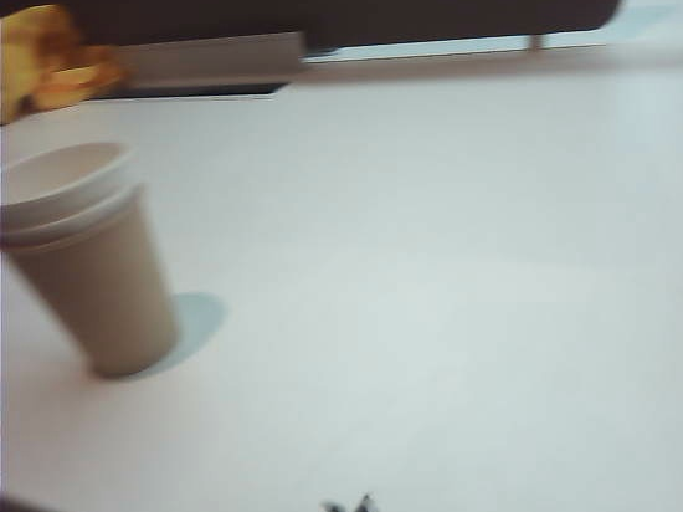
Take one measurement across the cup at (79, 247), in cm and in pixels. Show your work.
Actual size: about 12.9 cm
Edge pixels: (55, 151), (111, 375)
Size in the image = sqrt((111 - 55)^2 + (375 - 151)^2) = 231 px
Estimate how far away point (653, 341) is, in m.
0.287
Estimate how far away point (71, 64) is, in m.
0.933
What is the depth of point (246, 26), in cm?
84.7
